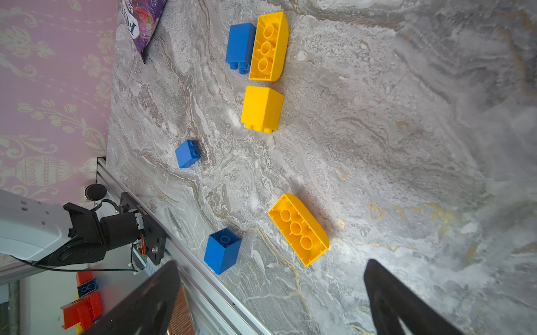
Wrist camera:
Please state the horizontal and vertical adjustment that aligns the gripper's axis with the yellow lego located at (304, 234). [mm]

36 to the right; 56 down

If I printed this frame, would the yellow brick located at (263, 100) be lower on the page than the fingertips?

No.

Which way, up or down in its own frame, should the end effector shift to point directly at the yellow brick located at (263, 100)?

up

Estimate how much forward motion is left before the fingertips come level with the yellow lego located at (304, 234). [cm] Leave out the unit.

7.9

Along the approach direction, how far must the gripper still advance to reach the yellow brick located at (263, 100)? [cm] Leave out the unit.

14.3

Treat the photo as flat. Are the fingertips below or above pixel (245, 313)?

Above.

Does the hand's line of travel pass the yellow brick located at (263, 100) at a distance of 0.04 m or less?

No.

